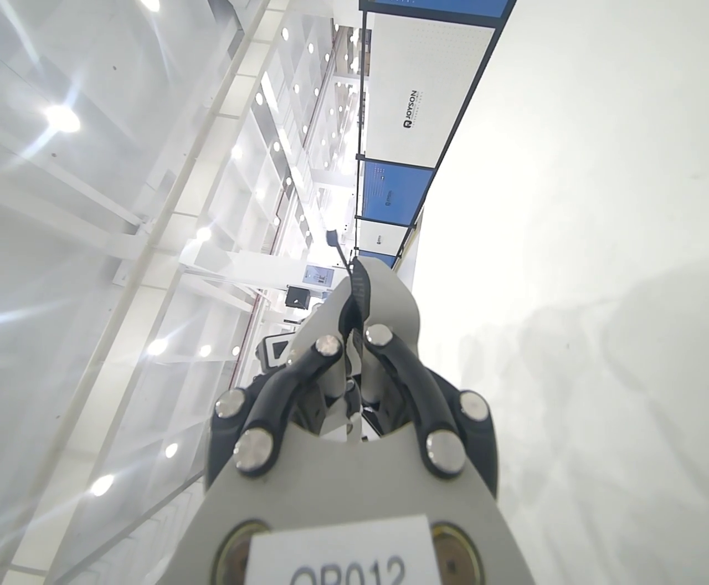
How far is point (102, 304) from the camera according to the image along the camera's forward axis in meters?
2.863

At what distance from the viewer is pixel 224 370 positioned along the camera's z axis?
459.1cm

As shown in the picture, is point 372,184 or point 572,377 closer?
point 572,377

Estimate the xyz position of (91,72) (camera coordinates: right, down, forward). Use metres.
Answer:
(-2.854, -2.037, 2.464)

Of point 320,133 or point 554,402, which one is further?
point 320,133

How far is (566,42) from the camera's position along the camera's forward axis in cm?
19.6

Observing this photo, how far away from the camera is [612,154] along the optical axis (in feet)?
0.460

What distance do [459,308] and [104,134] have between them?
4.129m

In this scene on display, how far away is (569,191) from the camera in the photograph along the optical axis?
6.63 inches

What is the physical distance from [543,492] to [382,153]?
256.7 cm

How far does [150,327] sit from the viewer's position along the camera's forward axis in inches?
113.23

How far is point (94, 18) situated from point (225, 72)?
1619mm

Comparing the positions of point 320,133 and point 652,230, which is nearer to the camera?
point 652,230

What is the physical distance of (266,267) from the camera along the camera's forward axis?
3.527 meters

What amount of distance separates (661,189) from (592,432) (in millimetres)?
122

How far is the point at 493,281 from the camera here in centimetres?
24.9

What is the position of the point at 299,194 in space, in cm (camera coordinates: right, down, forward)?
(-161.3, -173.4, 539.1)

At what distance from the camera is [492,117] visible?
0.325 m

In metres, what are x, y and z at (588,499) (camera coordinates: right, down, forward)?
(0.106, 0.112, 0.121)

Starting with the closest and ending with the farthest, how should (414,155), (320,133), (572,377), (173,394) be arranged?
(572,377), (414,155), (173,394), (320,133)

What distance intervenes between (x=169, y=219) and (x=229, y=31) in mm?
3160

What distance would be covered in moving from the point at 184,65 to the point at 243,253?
8.575 ft

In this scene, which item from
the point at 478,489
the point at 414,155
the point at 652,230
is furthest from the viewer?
the point at 414,155
